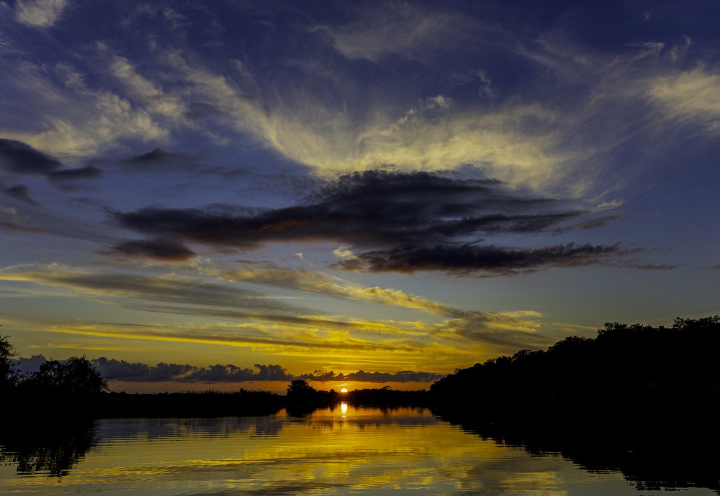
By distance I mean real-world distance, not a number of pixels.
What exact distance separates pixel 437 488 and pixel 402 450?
27.2m

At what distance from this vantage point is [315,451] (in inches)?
2516

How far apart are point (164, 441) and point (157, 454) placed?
16.6 metres

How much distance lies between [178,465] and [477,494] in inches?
1173

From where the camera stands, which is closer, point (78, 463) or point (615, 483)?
point (615, 483)

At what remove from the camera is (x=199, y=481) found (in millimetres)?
42281

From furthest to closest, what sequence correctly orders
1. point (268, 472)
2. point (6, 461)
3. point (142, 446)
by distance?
point (142, 446), point (6, 461), point (268, 472)

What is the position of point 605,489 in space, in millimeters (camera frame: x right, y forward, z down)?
(17007, 38188, 16715)

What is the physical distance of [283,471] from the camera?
4784cm

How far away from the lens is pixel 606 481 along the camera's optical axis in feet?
135

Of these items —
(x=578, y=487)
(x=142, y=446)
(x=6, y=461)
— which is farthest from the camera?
(x=142, y=446)

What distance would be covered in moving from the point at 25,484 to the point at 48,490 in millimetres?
4290

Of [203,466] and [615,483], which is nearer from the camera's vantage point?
[615,483]

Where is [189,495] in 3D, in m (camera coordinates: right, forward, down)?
(-11.45, 37.03, 16.65)

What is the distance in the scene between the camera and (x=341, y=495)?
121 feet

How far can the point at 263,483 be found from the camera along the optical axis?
41312 mm

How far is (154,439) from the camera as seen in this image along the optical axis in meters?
79.8

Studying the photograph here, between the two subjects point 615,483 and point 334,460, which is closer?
point 615,483

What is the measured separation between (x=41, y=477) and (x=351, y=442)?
1586 inches

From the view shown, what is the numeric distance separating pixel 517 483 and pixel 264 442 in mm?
43467

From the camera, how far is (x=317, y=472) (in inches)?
1848

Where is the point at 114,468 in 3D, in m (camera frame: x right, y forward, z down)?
(-22.82, 51.25, 20.48)

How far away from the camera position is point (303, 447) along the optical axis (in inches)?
2731
